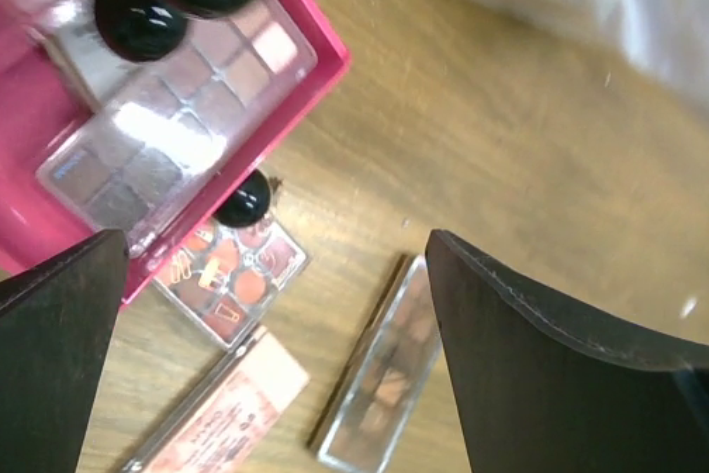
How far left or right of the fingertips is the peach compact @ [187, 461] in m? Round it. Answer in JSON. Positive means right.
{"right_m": -0.05}

